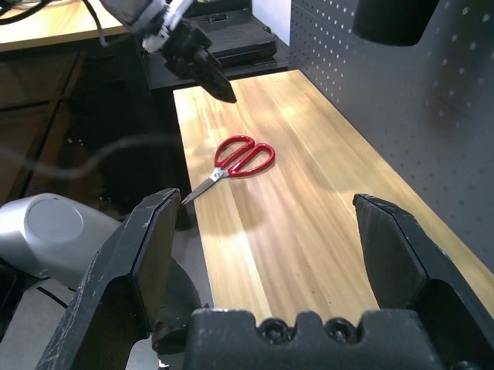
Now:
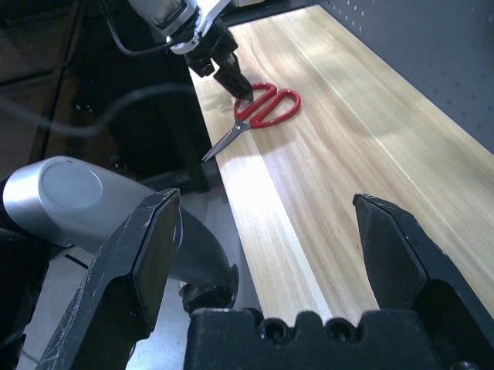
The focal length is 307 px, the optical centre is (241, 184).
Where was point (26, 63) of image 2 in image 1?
[23, 93]
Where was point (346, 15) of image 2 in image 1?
[320, 82]
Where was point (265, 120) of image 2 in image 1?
[241, 170]
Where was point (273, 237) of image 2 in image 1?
[239, 278]
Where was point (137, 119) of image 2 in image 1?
[125, 155]
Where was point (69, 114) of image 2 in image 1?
[59, 145]
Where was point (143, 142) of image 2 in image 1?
[129, 178]
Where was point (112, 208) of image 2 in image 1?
[91, 243]
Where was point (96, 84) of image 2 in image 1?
[89, 121]
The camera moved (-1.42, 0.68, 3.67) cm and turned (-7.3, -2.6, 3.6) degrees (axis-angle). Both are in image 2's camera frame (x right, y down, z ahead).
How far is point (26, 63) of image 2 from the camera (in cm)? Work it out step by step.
Same point in image 1: (23, 93)
Lens distortion: small
With the camera's turn undone = (23, 93) rotated by (7.3, 2.6, -3.6) degrees = (28, 66)
Shift in y = 66 - 63 = 3 px, too small to triangulate
Estimated depth ≈ 174.2 cm
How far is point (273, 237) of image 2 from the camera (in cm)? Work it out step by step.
Same point in image 1: (239, 278)
Lens distortion: small
With the camera's turn undone = (239, 278) rotated by (7.3, 2.6, -3.6) degrees = (257, 236)
Shift in x = 257 - 273 = -16 px
Pixels from centre = 257 - 241 = 16 px
Depth = (focal length · move right - pixels from centre · move ahead) / shift = (307 · (-1.42) - 16 · 3.67) / (-16) = (-435.94 - 58.72) / (-16) = -494.66 / (-16) = 30.9 cm
